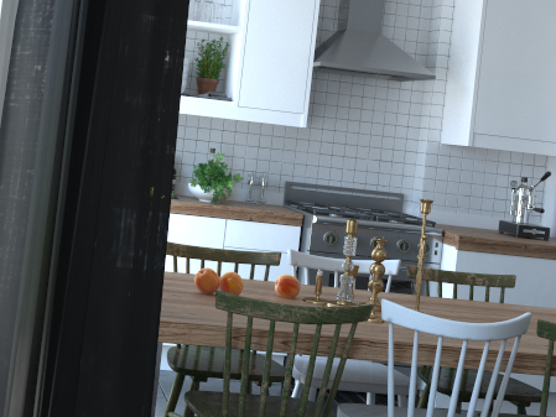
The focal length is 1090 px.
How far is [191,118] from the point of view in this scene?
6097mm

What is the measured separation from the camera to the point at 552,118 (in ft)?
19.7

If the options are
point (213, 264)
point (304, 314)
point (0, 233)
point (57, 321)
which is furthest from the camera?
point (213, 264)

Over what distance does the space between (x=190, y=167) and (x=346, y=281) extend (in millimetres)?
2493

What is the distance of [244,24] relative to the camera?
18.8 ft

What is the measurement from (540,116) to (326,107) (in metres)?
1.16

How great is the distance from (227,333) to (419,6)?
12.1 feet

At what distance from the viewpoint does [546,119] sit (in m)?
6.01

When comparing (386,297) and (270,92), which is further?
(270,92)

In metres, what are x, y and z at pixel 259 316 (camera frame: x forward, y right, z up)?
(3.10, -0.05, -0.30)

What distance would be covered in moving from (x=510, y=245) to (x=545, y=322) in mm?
2364

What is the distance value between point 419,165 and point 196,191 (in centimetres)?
138

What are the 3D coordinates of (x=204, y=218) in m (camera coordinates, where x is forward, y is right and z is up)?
(5.65, -0.38, -0.05)

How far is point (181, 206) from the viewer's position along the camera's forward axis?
5.61 meters

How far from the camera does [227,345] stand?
3145 millimetres

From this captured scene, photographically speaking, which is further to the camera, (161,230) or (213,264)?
(213,264)

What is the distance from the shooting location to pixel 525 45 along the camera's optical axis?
19.5ft

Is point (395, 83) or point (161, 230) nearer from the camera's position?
point (161, 230)

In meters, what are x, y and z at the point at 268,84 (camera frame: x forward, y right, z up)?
(5.79, -0.05, 0.66)

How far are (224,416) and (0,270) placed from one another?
218cm

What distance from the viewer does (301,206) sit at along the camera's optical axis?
19.5ft

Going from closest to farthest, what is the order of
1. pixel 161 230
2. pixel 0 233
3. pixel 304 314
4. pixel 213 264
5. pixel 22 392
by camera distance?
pixel 161 230 → pixel 22 392 → pixel 0 233 → pixel 304 314 → pixel 213 264

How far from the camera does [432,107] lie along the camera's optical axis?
6261 mm
